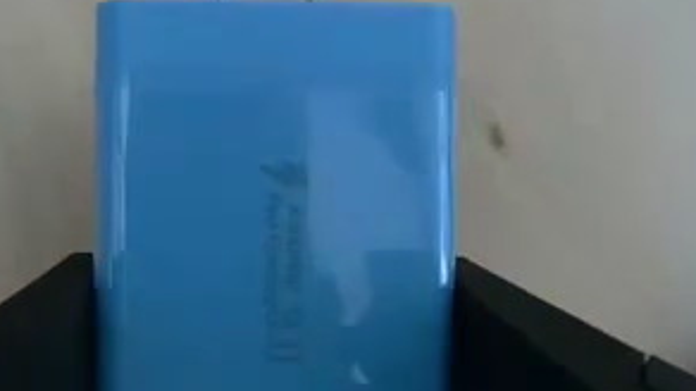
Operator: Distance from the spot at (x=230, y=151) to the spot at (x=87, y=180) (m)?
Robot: Straight line: 0.046 metres.
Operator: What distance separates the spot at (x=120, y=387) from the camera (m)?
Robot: That's 0.089 metres.
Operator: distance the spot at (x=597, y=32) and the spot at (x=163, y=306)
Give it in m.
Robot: Roughly 0.105 metres.
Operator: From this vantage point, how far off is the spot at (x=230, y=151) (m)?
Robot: About 0.092 metres from the camera.
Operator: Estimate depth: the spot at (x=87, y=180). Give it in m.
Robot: Looks like 0.126 metres.
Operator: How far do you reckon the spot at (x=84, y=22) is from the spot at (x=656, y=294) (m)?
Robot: My estimate is 0.116 metres.
